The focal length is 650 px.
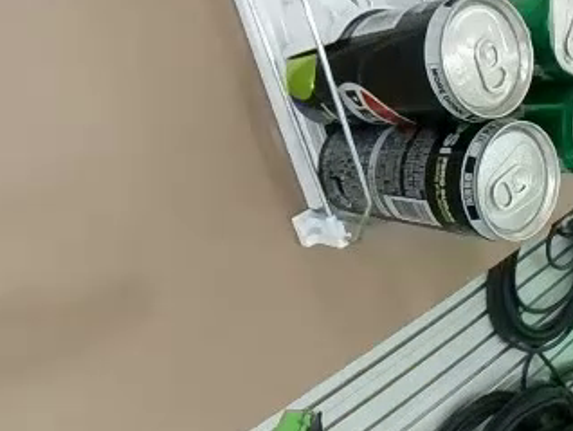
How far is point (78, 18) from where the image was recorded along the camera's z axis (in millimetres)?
319

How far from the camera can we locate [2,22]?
30.2cm

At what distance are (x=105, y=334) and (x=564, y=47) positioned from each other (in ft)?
0.916

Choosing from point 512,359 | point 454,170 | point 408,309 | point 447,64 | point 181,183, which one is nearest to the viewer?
point 447,64

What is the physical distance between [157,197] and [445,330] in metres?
0.406

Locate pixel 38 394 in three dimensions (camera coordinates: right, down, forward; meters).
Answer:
(-0.137, 0.094, 0.329)

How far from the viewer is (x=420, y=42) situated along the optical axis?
25.2 centimetres

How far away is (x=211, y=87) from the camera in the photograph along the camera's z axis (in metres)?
0.358

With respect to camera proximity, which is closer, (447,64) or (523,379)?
(447,64)

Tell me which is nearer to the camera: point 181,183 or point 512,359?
point 181,183

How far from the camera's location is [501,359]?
0.698 meters

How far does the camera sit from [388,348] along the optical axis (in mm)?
624

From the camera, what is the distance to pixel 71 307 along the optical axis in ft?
1.097

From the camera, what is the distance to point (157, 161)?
1.145 ft

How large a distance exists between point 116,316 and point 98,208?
2.33 inches

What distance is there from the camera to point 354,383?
0.609 meters

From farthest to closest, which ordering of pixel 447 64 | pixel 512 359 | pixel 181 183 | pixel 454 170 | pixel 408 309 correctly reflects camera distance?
pixel 512 359
pixel 408 309
pixel 181 183
pixel 454 170
pixel 447 64

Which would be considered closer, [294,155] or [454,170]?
[454,170]

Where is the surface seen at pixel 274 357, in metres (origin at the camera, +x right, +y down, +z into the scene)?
(-0.008, 0.087, 0.394)

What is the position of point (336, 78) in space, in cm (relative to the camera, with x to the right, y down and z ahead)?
(2.3, -6.6, 30.8)

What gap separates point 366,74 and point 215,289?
0.155 meters

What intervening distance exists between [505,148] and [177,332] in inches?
8.11

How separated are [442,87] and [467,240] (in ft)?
0.749
